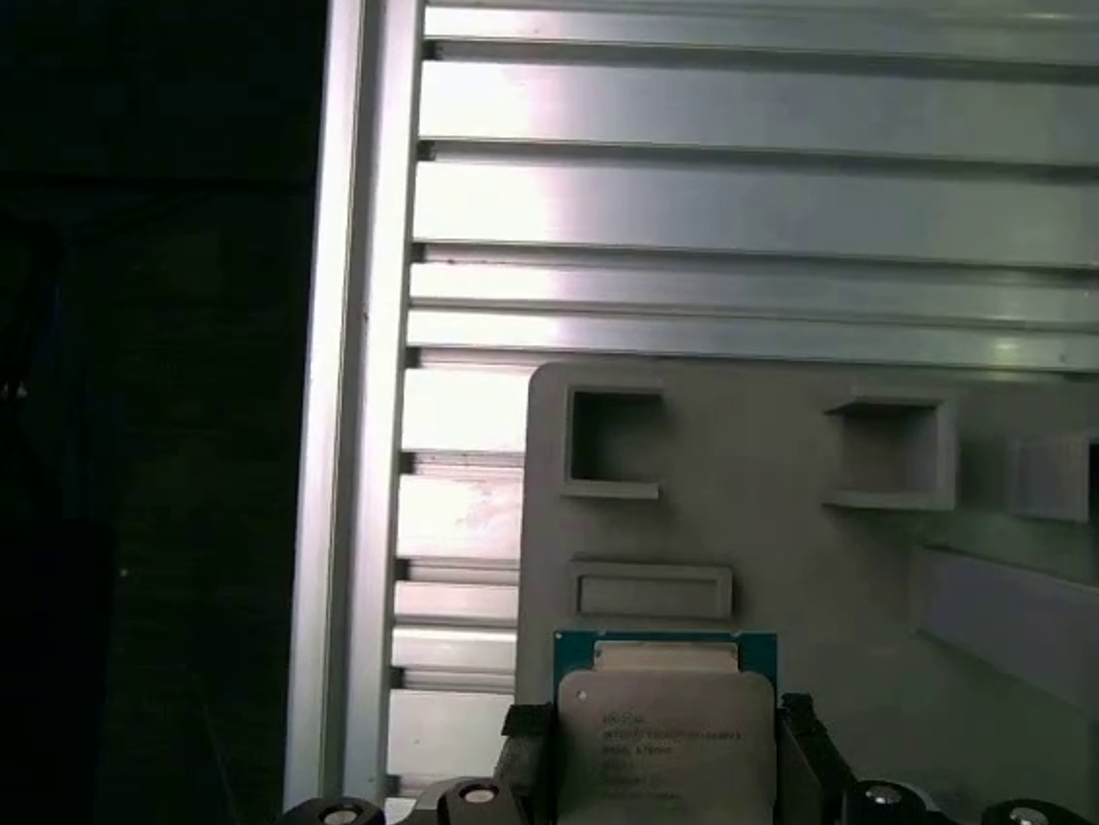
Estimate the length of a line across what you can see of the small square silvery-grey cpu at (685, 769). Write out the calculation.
Physical span ≈ 4.1 cm
Edge pixels: (564, 768), (774, 771)
Apparent span = √((774 − 564)² + (771 − 768)²) = 210 px
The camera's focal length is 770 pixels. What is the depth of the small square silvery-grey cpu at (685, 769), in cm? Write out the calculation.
Distance = focal length × physical span / apparent span = 770 × 4.1 / 210 = 15.0 cm
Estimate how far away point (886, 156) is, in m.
0.294
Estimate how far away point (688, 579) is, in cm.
26.9
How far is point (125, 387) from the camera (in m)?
1.142
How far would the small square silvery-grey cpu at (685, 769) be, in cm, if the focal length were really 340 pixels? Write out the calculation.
Distance = focal length × physical span / apparent span = 340 × 4.1 / 210 = 6.6 cm
